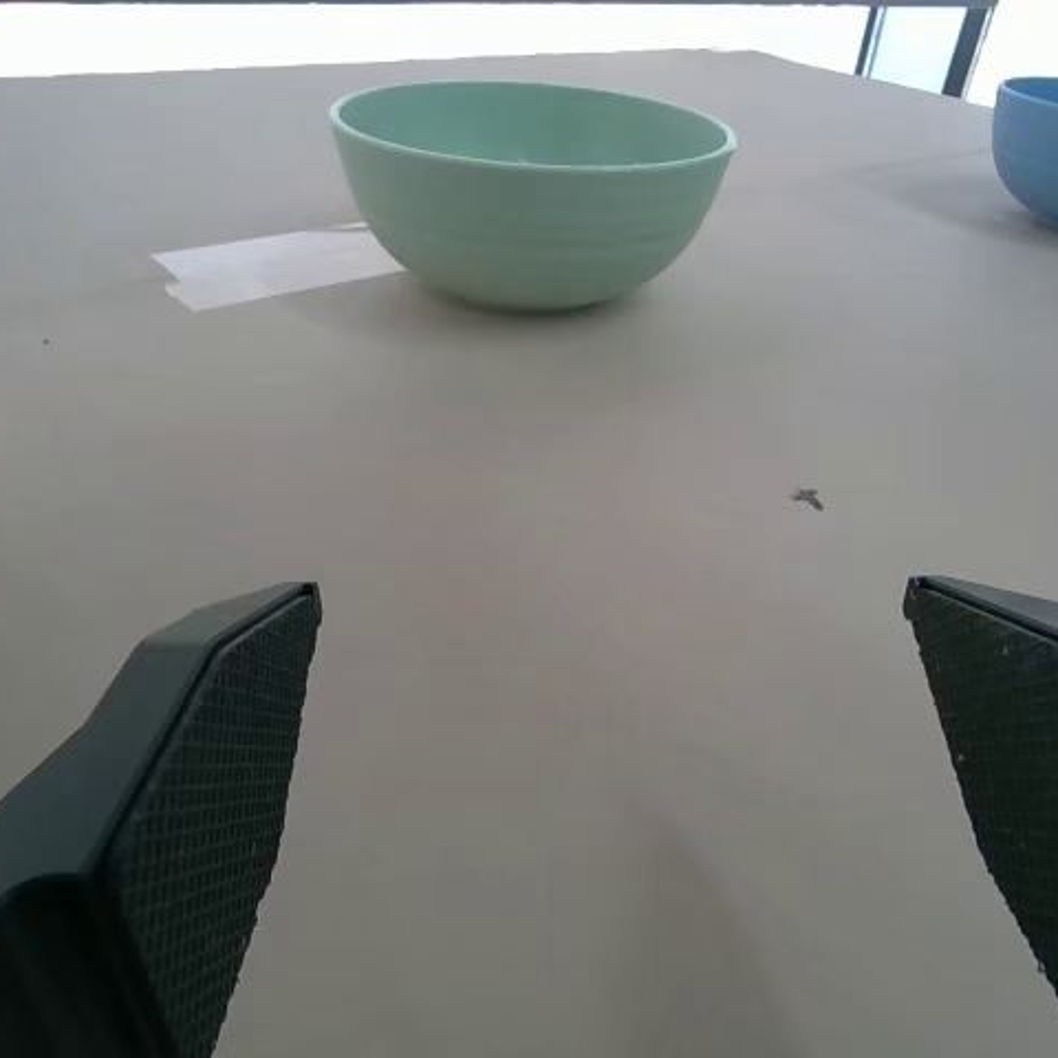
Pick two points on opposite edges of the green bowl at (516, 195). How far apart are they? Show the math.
Real size ≈ 11.6 cm
Edges: (348, 180), (705, 212)
Size in the image = √((705 − 348)² + (212 − 180)²) = 358 px
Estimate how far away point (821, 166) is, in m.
0.53
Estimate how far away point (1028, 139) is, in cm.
40.0
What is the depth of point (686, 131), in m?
0.32
